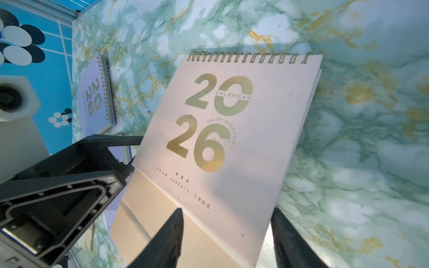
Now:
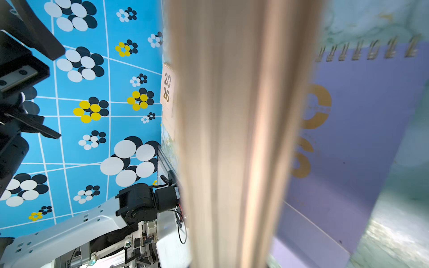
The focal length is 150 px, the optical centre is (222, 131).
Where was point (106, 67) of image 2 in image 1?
out of view
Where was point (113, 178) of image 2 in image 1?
out of view
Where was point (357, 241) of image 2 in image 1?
out of view
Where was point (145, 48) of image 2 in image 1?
[46, 130]
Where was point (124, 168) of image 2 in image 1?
out of view
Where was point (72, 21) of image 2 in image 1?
out of view
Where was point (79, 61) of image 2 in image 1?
out of view
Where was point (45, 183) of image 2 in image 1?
out of view
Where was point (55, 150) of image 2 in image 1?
out of view
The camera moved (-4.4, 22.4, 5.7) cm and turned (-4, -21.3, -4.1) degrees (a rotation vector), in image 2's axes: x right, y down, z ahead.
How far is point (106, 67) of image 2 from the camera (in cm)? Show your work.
Match in image 1: out of view, so can't triangulate
Estimated depth ~ 53.2 cm
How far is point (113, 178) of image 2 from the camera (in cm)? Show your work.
Match in image 1: out of view, so can't triangulate
Estimated depth ~ 63.9 cm
